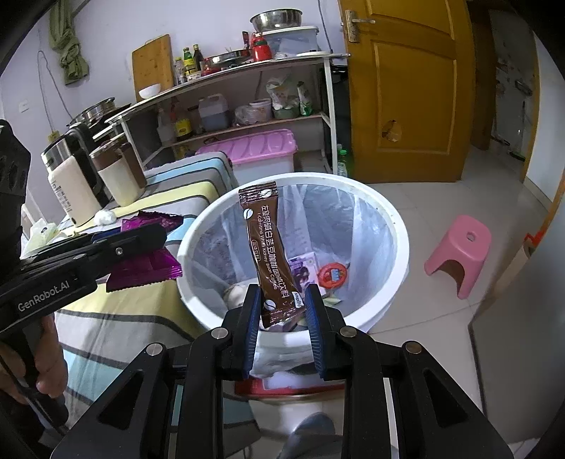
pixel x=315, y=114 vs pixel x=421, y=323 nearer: pixel x=421, y=323
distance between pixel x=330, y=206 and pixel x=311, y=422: 20.6 in
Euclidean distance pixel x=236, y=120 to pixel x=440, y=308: 52.2 in
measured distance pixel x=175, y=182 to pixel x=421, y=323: 31.5 in
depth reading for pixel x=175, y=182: 15.0 in
